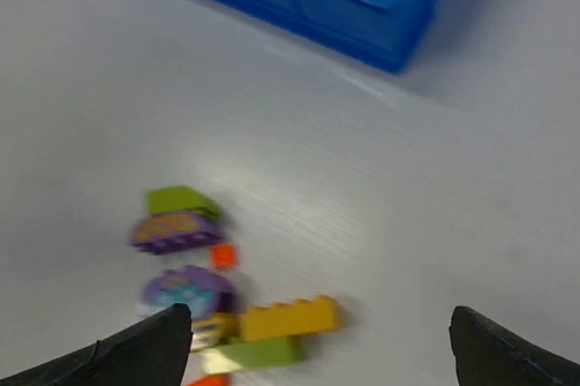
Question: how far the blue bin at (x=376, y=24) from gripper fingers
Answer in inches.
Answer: The distance from the fingertips to the blue bin is 9.1 inches.

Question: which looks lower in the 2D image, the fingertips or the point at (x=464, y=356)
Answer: The point at (x=464, y=356) is lower in the 2D image.

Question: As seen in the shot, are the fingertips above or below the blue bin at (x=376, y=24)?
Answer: In the shot, the fingertips are below the blue bin at (x=376, y=24).

